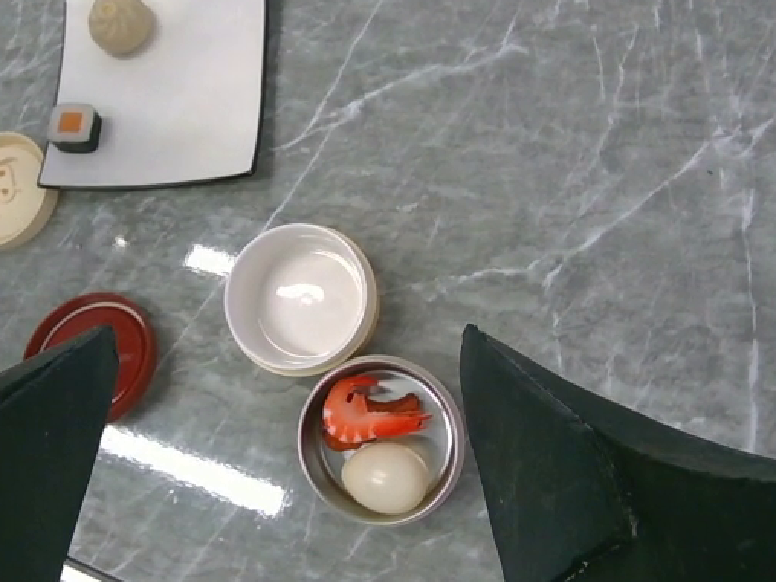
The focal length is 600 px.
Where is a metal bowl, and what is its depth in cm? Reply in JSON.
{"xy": [439, 445], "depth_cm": 43.4}
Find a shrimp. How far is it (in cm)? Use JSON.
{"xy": [353, 419], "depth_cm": 42.2}
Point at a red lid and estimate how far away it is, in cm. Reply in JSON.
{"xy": [86, 312], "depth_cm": 52.9}
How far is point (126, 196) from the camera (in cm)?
56.2
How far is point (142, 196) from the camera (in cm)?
55.8
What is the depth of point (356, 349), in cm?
43.7
